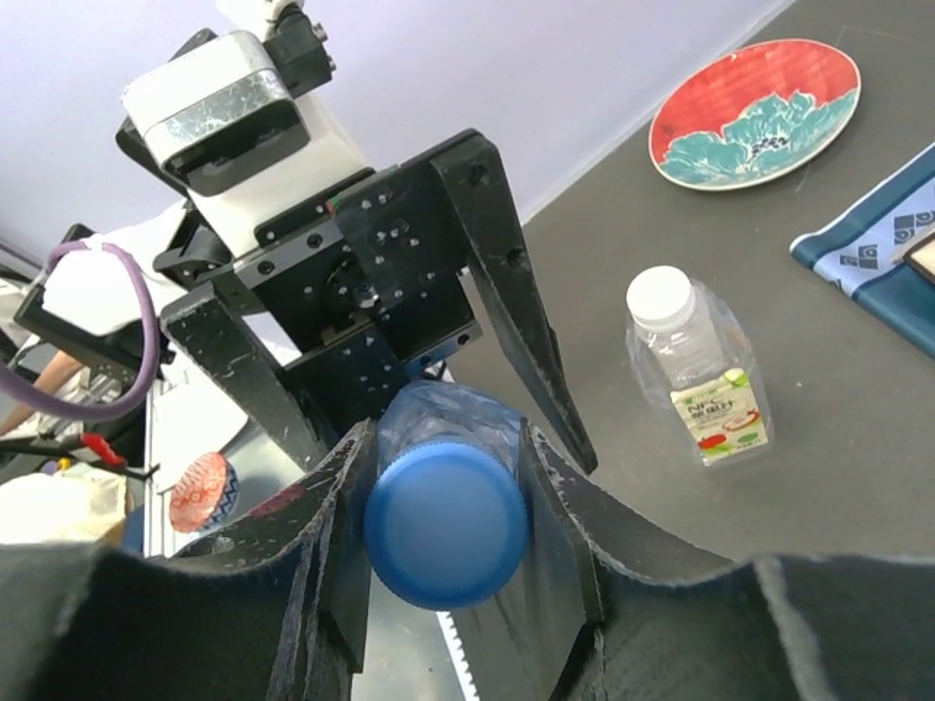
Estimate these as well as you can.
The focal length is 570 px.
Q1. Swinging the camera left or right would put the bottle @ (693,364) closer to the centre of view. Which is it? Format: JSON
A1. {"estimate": "right"}

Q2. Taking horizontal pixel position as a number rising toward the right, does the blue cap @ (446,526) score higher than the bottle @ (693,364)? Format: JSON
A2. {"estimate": "no"}

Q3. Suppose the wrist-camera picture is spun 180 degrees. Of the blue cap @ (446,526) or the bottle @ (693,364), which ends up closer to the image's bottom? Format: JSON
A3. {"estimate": "the bottle"}

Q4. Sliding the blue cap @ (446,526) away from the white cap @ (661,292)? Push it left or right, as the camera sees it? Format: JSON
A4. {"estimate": "left"}

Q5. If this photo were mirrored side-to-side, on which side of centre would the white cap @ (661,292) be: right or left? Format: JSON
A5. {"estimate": "left"}

